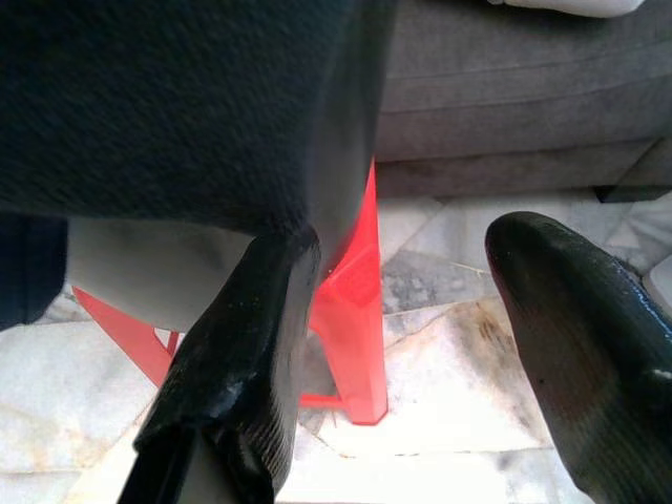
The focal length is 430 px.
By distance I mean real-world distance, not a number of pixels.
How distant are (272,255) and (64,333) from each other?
0.862 metres

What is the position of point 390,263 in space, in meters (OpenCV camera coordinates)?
(0.089, 0.023, 0.717)

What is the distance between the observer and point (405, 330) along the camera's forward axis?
0.741 m

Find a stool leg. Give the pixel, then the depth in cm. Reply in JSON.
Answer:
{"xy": [352, 315], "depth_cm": 34.2}

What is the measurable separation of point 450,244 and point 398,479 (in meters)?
0.384

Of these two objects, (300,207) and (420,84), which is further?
(420,84)

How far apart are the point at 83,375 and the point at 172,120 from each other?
813 mm

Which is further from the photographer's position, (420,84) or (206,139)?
(420,84)

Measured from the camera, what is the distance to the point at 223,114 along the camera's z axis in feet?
0.223

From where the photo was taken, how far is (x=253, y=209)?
85 mm

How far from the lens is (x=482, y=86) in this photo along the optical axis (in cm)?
49.9

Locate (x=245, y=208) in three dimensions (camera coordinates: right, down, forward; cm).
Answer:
(-1.8, -0.8, 8.4)

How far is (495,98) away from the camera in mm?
519

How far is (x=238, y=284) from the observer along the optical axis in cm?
7.0

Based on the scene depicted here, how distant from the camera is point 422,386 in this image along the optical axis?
0.693m

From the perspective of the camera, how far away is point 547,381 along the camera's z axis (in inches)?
3.02

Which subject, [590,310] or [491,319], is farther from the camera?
[491,319]

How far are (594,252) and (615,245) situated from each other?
2.882 feet
